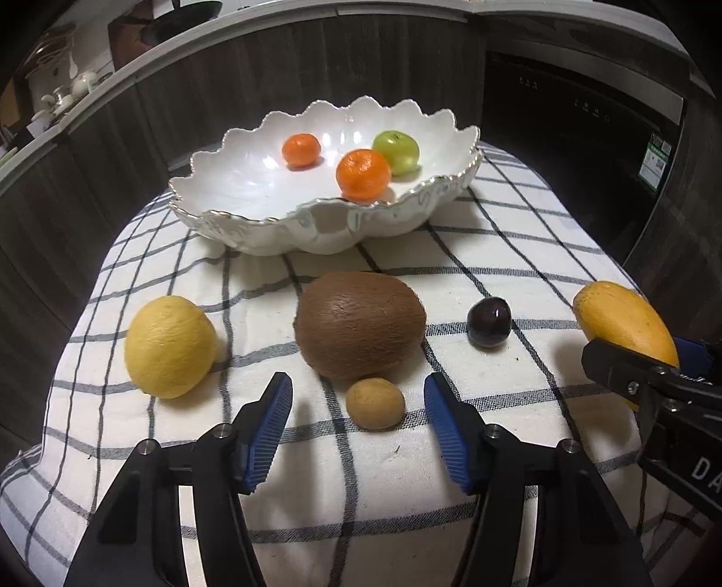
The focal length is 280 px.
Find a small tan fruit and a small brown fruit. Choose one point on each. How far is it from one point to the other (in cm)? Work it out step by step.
Small tan fruit: pixel (374, 402), depth ≈ 11.5 cm
Small brown fruit: pixel (357, 324), depth ≈ 11.6 cm
Offset in the image plane ≈ 3.4 cm
Depth offset = 11.6 − 11.5 = 0.1 cm
Distance = √(offset in the image plane² + depth offset²) = √(3.4² + 0.1²) = 3.4 cm
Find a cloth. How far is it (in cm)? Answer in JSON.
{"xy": [352, 506], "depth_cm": 10.4}
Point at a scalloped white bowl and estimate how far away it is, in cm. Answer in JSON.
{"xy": [242, 198], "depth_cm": 26.0}
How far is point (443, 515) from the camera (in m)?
0.096
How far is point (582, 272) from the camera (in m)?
0.176
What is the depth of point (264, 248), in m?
0.168
